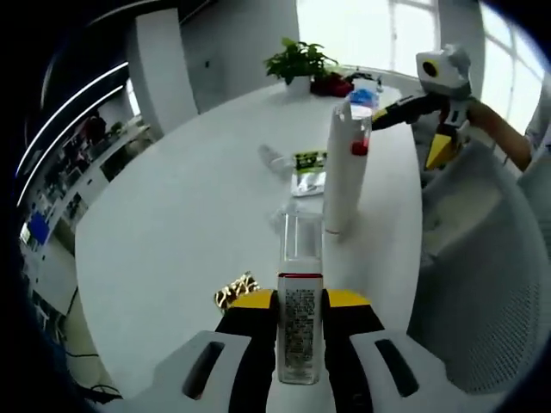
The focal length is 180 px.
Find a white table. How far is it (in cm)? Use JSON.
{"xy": [189, 214], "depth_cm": 32.1}
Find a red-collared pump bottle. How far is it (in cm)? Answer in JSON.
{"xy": [361, 138], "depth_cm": 17.9}
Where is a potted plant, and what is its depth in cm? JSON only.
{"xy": [296, 60], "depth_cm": 71.5}
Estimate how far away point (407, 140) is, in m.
0.448
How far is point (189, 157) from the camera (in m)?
0.495
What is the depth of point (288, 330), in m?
0.094
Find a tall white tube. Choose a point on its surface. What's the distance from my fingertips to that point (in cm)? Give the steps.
Where the fingertips would meet: at (289, 282), depth: about 12.4 cm
Tall white tube: at (343, 180), depth: about 16.3 cm
Ahead = object depth - fingertip depth = 16.3 - 12.4 = 3.9 cm
Right of the fingertips: about 4.9 cm
Down from the fingertips: about -8.0 cm
Total distance = sqrt(ahead^2 + right^2 + down^2) = sqrt(3.9^2 + 4.9^2 + (-8.0)^2) = 10.2 cm
